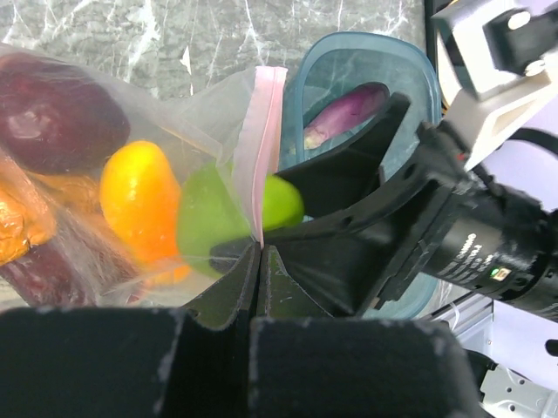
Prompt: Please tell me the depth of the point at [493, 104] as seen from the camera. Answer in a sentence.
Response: The point at [493, 104] has a depth from the camera of 141 mm.

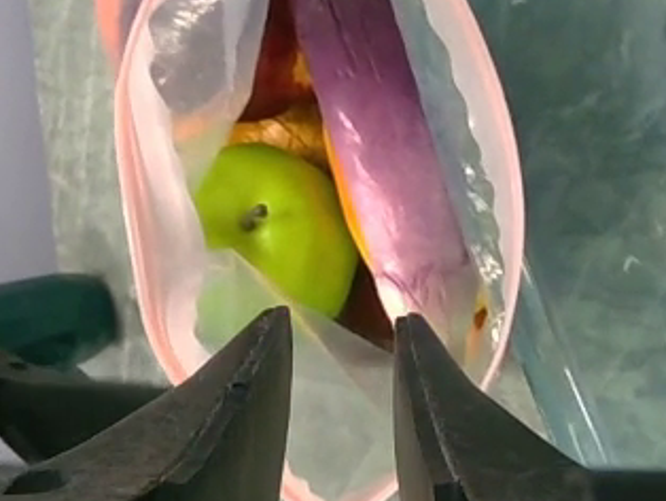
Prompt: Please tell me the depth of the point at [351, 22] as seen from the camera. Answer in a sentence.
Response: The point at [351, 22] has a depth from the camera of 248 mm.

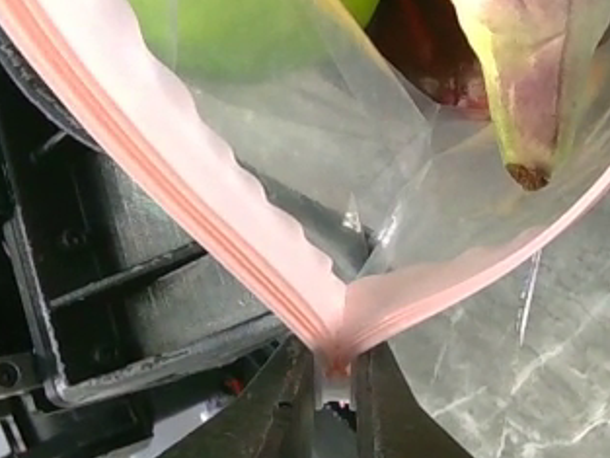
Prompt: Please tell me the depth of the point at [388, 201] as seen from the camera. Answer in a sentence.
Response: The point at [388, 201] has a depth from the camera of 152 mm.

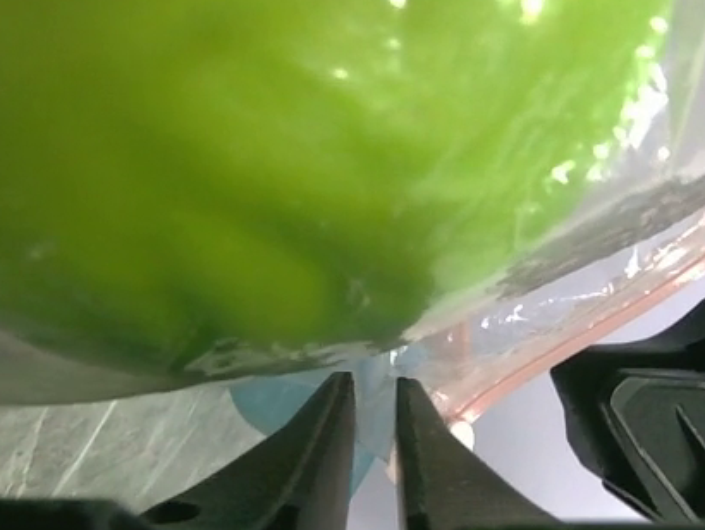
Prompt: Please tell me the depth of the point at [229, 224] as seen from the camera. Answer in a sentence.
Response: The point at [229, 224] has a depth from the camera of 82 mm.

